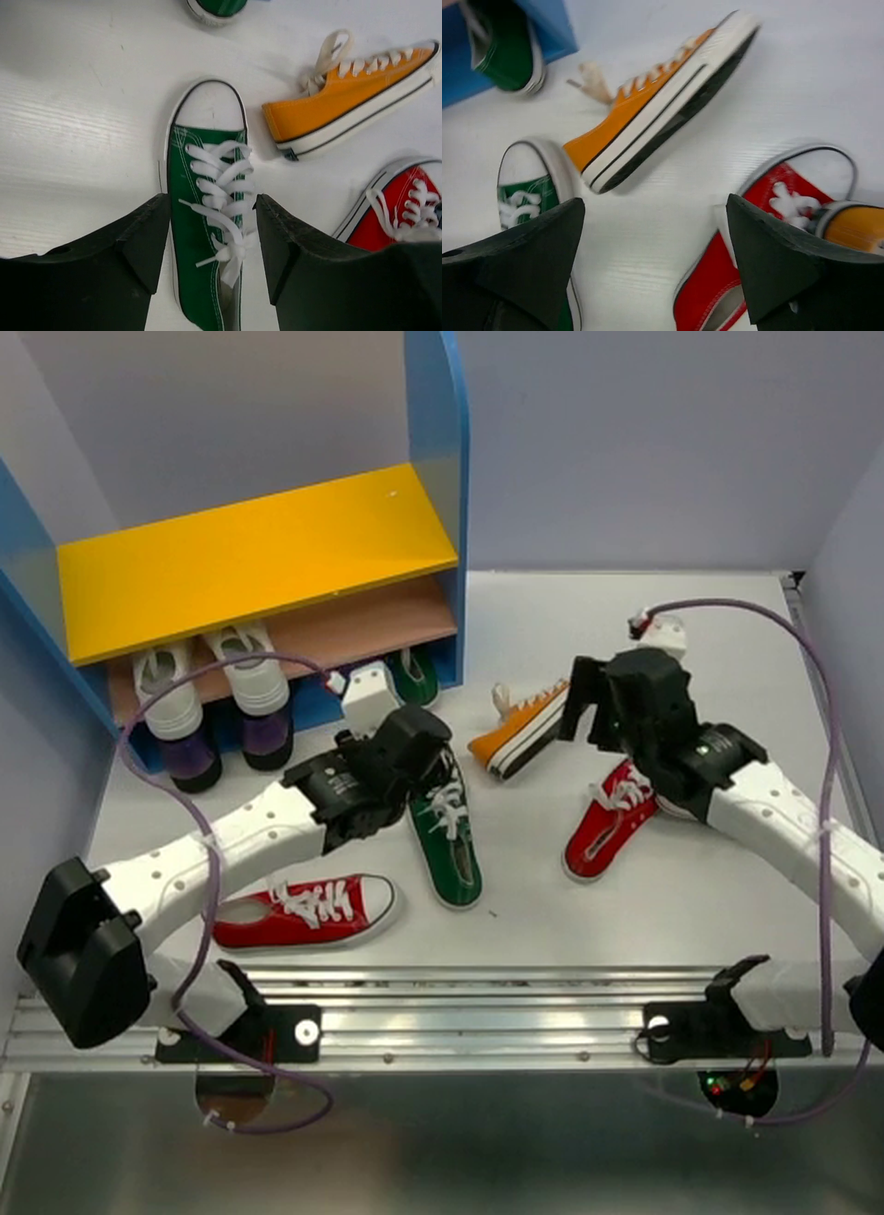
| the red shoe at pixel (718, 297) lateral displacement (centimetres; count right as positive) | +6 |
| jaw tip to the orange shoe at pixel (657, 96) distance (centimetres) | 13 |
